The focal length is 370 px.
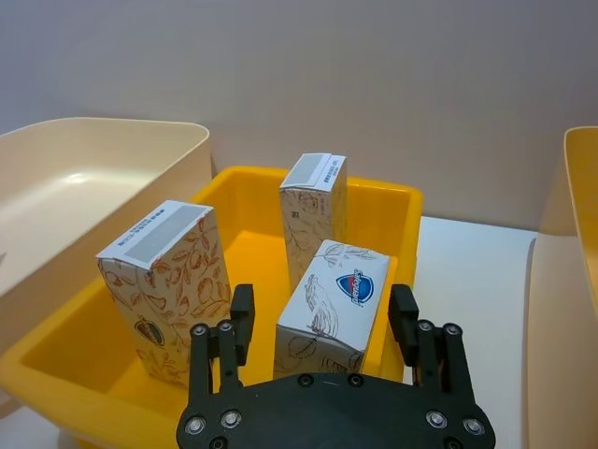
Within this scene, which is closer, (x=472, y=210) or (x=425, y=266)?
(x=425, y=266)

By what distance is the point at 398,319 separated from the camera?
158mm

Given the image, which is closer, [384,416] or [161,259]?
[384,416]

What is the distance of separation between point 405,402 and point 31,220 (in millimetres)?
450

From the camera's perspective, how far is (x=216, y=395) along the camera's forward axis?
0.385ft

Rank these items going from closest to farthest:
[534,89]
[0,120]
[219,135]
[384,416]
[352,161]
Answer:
[384,416] < [534,89] < [352,161] < [219,135] < [0,120]

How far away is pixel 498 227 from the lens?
1.243 feet

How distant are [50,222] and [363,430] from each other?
0.425m

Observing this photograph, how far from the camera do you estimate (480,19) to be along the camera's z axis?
298 millimetres

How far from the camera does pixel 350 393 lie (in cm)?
11.6

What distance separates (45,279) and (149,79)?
0.954ft

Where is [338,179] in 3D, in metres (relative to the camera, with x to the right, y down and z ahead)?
(0.026, -0.031, 0.254)

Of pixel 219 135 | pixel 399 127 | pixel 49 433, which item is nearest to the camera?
pixel 49 433

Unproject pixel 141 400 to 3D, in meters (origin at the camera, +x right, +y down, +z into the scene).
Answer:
(-0.098, 0.108, 0.223)

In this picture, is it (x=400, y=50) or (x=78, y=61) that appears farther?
(x=78, y=61)

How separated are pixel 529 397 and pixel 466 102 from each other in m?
0.246

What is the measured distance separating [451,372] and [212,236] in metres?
0.147

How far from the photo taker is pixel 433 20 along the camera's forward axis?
309 millimetres

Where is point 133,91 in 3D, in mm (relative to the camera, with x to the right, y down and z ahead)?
(-203, -161, 441)

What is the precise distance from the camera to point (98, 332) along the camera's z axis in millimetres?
210

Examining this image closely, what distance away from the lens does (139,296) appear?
0.185 meters

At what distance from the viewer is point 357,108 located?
368mm

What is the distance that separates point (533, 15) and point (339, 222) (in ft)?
0.739
